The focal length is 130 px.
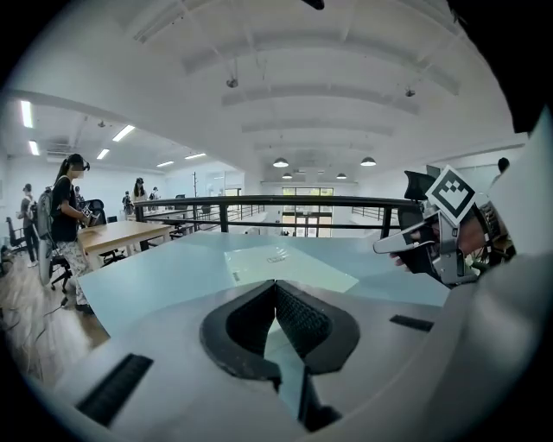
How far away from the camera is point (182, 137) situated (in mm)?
1996

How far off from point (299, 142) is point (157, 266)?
6011 mm

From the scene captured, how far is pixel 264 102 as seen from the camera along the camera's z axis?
9.544 ft

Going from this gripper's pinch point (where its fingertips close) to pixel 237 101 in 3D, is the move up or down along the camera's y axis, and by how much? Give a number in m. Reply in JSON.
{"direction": "up", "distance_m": 3.268}

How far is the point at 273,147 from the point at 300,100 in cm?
275.7

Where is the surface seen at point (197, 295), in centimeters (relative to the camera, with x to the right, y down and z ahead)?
(-20.1, 20.6, 28.4)

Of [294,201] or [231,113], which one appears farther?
[231,113]

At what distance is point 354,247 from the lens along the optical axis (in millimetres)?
621

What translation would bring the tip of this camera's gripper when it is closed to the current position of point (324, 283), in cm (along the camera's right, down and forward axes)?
(10.3, 9.0, 14.5)

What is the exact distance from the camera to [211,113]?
259.6 centimetres

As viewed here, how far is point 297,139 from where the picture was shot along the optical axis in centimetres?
484.2

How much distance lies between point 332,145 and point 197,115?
201.78 inches

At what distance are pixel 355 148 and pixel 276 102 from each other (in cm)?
406.8

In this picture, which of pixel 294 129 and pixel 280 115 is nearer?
pixel 280 115

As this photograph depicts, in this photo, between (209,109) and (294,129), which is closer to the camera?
(209,109)

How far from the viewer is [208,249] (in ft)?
1.948

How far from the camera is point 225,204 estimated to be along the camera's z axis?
43.27 inches

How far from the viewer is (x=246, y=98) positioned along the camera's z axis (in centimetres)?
269.9

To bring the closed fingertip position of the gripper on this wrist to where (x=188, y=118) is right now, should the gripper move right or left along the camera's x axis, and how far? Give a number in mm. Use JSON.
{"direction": "left", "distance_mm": 1750}

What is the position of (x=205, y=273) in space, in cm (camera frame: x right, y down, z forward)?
(-23.3, 18.9, 39.4)

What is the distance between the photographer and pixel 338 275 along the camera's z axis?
0.281 metres

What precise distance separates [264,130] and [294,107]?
147.6 cm

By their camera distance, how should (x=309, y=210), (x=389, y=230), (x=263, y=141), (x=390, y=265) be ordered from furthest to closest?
(x=309, y=210) → (x=263, y=141) → (x=389, y=230) → (x=390, y=265)

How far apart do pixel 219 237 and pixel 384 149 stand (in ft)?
22.723

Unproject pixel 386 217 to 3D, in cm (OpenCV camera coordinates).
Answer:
(91.9, -0.9, 85.7)

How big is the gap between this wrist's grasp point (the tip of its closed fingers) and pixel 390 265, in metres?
0.553

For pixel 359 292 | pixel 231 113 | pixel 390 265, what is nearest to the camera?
pixel 359 292
